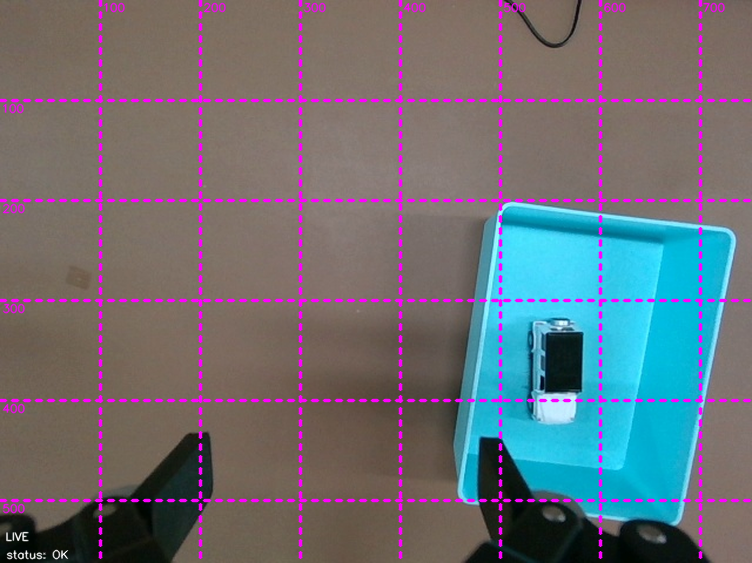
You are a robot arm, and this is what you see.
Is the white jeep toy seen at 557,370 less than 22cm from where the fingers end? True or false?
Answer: False.
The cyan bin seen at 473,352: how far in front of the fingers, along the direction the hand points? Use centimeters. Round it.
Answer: It's 34cm.
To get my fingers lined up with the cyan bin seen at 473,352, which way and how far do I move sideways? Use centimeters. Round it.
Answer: 12cm right, roughly.
